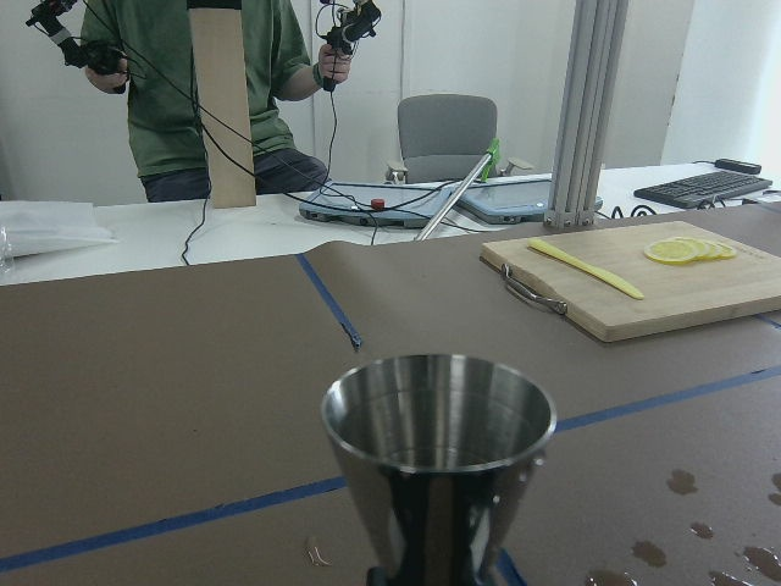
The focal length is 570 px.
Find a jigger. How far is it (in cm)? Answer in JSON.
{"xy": [441, 436], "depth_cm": 19.4}
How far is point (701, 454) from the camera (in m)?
0.377
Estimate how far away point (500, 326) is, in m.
0.539
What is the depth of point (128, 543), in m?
0.303
